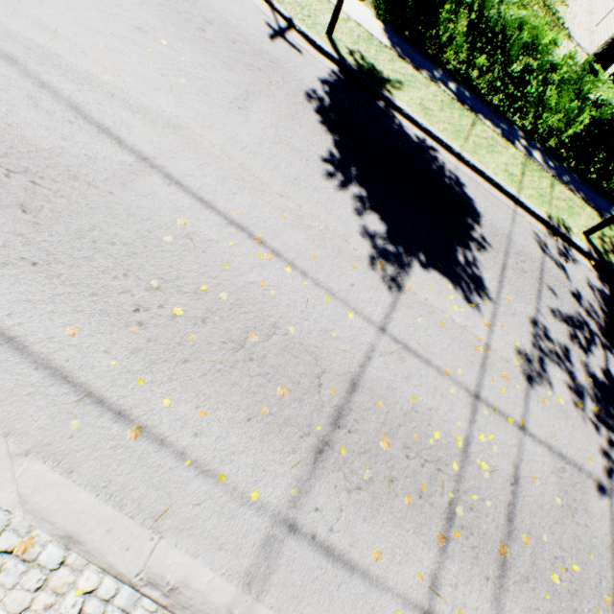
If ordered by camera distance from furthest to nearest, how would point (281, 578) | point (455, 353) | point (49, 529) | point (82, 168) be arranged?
point (455, 353) → point (82, 168) → point (281, 578) → point (49, 529)

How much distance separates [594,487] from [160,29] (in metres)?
10.5

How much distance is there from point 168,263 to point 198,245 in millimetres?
463

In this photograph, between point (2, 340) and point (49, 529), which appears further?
point (2, 340)

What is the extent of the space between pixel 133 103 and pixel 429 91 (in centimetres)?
712

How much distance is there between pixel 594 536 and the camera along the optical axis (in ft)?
14.4

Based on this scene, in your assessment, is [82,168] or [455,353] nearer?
[82,168]

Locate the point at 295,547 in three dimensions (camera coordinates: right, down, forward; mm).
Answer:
(-121, 2419, 3090)

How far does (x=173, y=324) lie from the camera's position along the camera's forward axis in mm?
3551

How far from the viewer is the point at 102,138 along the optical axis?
4.21 metres

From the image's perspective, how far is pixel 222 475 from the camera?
122 inches

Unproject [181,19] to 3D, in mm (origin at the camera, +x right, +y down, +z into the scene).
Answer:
(-2356, -5407, 5777)

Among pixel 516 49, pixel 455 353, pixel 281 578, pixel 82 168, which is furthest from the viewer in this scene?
pixel 516 49

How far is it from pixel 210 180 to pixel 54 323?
2.74 m

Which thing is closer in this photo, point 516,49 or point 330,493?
point 330,493

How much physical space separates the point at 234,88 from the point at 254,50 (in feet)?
4.77

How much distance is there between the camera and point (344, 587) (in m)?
3.10

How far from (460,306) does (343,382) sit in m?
2.73

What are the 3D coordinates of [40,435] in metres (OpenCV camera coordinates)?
(-2.41, 1.16, 2.78)

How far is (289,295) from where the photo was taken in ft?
13.9

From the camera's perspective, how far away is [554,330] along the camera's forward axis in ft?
19.6

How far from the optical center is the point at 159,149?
447 cm

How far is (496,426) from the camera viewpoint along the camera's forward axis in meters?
4.57
